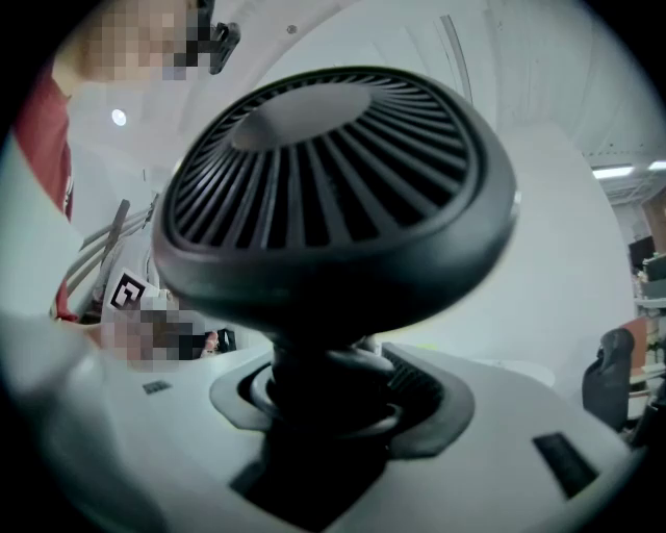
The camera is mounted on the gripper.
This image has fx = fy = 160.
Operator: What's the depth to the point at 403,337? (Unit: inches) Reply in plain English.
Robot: Looking through the camera, the point at 403,337 is about 44.2 in away.
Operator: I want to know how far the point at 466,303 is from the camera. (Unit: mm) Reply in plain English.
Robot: The camera sees the point at 466,303 at a depth of 887 mm.
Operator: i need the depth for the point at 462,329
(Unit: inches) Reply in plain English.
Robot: Along the camera's viewing axis, the point at 462,329 is 34.1 in out.
